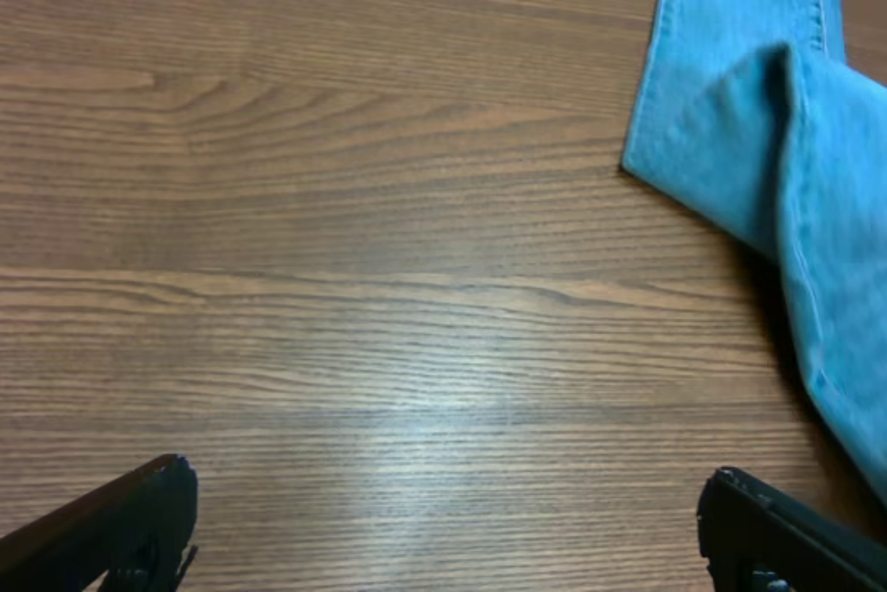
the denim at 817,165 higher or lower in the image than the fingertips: higher
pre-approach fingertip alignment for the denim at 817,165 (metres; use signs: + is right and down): (0.21, -0.01)
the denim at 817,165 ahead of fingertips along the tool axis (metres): 0.24
